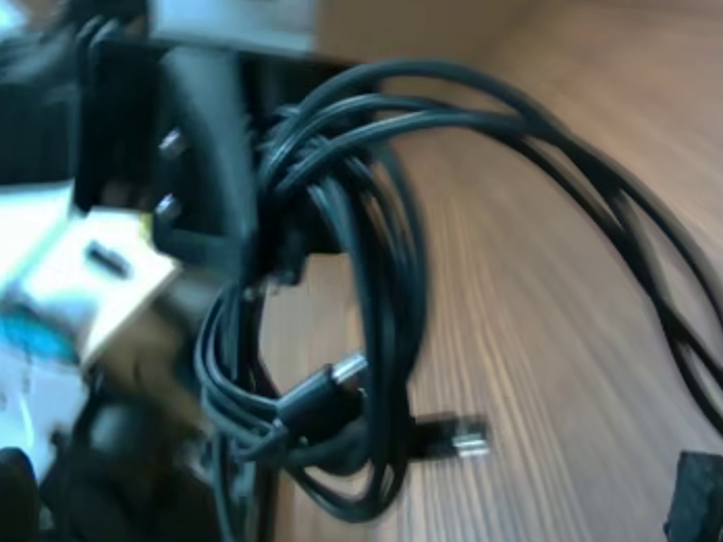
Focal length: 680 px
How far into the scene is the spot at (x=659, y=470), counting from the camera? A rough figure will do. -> Approximately 30 centimeters.
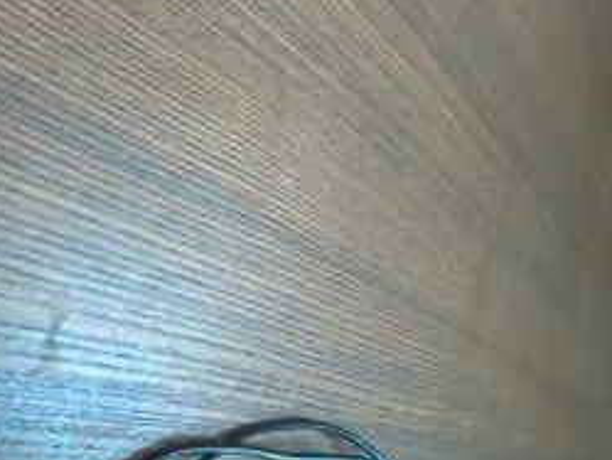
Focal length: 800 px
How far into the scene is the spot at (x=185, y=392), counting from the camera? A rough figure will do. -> Approximately 22 centimeters.
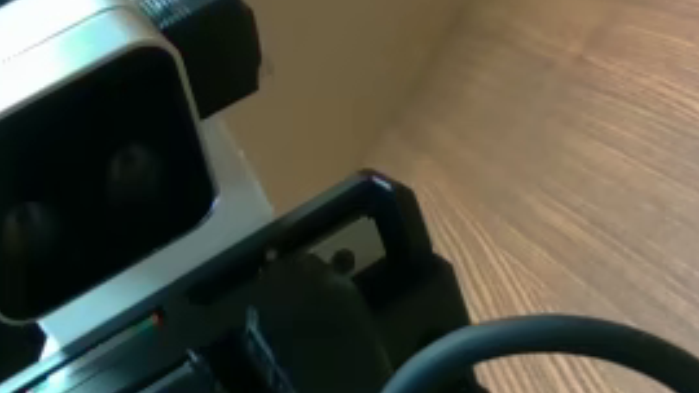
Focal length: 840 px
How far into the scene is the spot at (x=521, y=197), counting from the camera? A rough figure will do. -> Approximately 57 centimeters.
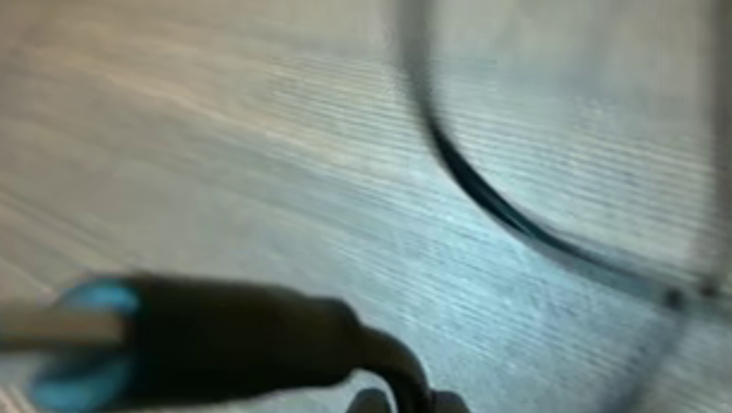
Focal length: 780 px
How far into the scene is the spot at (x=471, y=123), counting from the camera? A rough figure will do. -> Approximately 26 centimeters.
